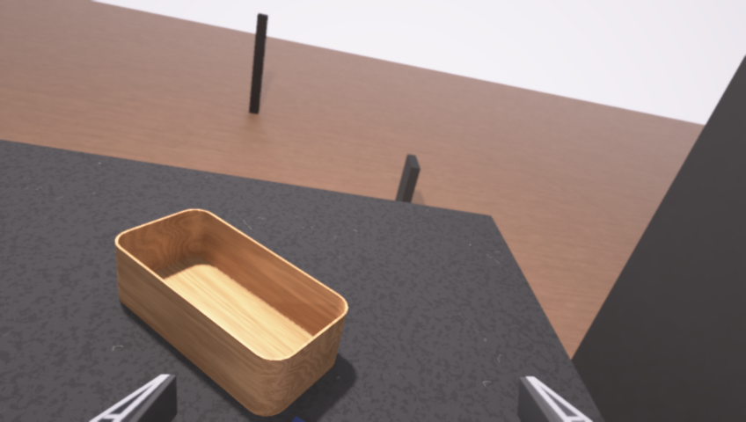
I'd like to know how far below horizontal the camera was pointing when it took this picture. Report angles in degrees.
about 28 deg
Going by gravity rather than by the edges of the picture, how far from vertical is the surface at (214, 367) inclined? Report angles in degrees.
about 0 deg
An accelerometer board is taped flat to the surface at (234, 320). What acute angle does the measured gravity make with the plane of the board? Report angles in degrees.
about 90 deg
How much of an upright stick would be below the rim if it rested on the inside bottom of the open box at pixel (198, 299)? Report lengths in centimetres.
about 5 cm
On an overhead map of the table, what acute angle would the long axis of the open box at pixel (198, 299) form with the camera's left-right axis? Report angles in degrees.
about 34 deg
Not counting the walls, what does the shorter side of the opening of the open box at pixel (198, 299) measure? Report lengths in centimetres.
about 8 cm
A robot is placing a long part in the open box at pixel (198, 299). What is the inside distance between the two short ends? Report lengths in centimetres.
about 16 cm
